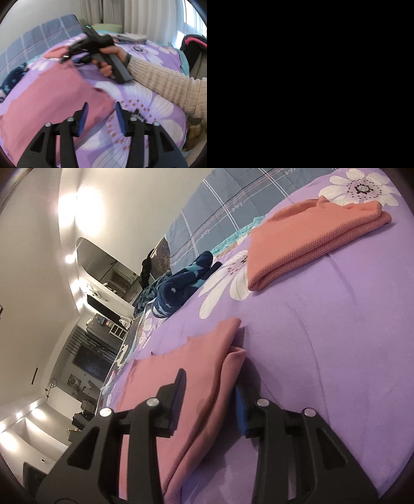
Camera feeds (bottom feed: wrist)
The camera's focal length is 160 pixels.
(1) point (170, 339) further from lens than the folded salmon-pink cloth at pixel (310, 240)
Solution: yes
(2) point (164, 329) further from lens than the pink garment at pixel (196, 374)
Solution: yes
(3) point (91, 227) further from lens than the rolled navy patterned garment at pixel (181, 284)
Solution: yes
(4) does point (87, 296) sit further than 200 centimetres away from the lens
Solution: yes
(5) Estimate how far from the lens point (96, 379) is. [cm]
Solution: 390.8 centimetres
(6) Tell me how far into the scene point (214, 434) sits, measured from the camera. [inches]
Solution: 3.5 inches
